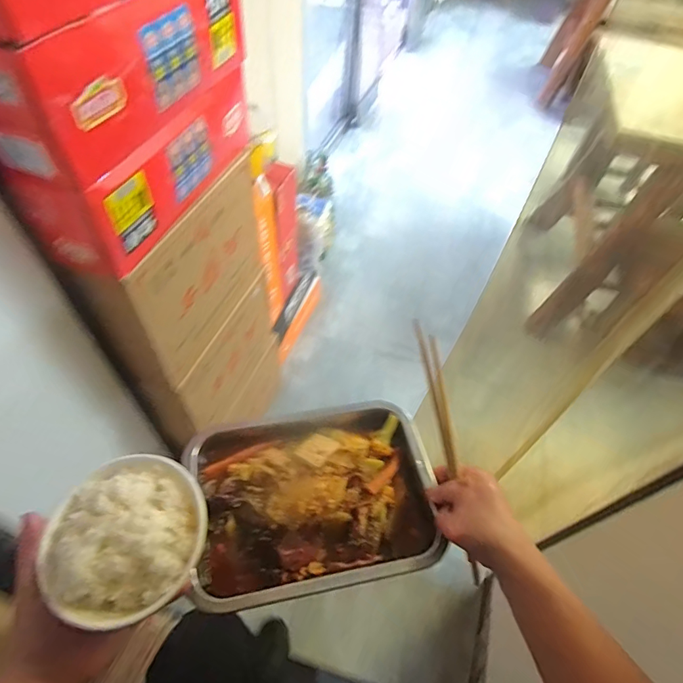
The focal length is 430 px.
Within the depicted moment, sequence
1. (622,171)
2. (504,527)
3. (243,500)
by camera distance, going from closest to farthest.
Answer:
(504,527) < (243,500) < (622,171)

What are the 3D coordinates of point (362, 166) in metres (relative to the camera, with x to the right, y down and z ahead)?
(0.122, -1.003, 2.484)

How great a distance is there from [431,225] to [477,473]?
1849 millimetres

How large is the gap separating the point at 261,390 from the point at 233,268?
0.49 metres

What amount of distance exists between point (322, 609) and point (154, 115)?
1.13 metres

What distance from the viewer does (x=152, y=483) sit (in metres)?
0.37

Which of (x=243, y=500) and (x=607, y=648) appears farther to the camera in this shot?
(x=243, y=500)

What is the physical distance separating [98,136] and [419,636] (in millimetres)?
1254

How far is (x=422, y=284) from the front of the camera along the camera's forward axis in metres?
1.79

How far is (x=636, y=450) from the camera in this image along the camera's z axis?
969 mm

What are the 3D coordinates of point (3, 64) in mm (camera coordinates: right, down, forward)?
(-291, -238, 373)

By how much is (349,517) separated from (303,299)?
3.842 ft

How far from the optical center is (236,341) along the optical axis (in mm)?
992

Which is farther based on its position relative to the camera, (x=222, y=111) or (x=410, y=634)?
(x=410, y=634)

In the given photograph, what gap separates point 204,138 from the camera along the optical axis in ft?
2.11

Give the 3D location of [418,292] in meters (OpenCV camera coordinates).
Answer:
(0.315, -0.199, 1.768)

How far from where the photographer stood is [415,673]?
3.590ft

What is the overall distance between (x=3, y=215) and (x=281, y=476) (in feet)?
1.50

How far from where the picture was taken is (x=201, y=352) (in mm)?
859

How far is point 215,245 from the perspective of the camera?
2.555ft

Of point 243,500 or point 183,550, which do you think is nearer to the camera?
point 183,550

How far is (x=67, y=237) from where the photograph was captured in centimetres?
54.4

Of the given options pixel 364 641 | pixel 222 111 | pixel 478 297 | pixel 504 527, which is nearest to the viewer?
pixel 504 527
